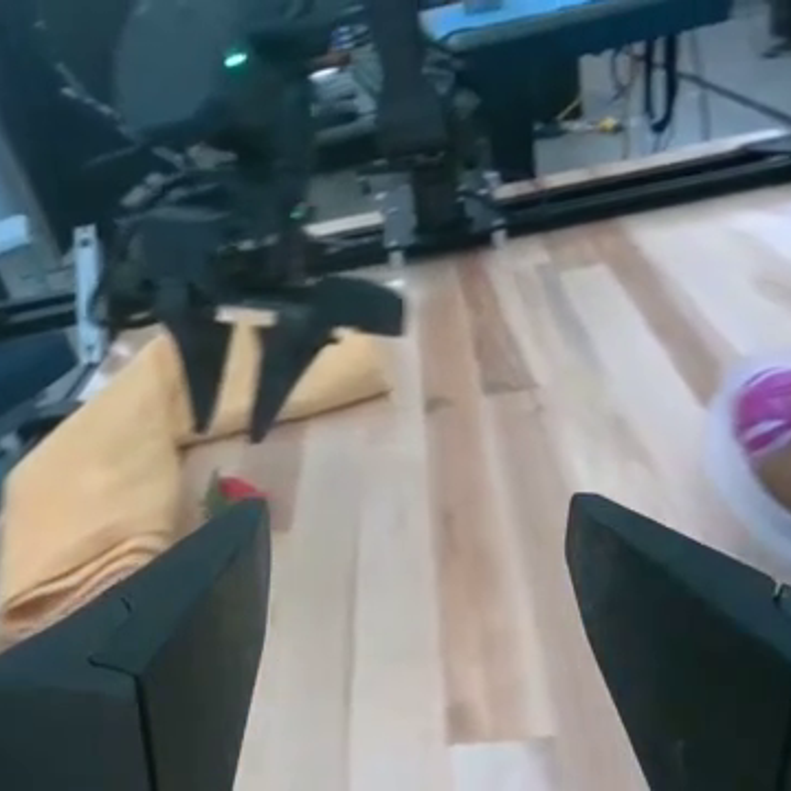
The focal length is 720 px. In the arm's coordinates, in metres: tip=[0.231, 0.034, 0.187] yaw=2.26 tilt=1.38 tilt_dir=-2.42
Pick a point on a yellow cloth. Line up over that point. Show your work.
Yellow cloth: at (93, 486)
Where the gripper would land: below the picture
Offset right in the picture ≈ -0.231 m
Offset up in the picture ≈ 0.307 m
Picture right, in the arm's axes = (cos(yaw), sin(yaw)) = (cos(2.26), sin(2.26)) = (-0.636, 0.772)
Picture up, in the arm's axes = (-sin(yaw), cos(yaw)) = (-0.772, -0.636)
Move = offset right · picture right + offset up · picture up = -0.231 · (-0.636, 0.772) + 0.307 · (-0.772, -0.636) = (-0.090, -0.374) m
Goal = tip + move = (0.231, 0.034) + (-0.090, -0.374) = (0.141, -0.340) m
Distance to move = √((-0.090)² + (-0.374)²) = 0.385 m
Lined up already (within 0.02 m)? 0.385 ≥ 0.02, so no
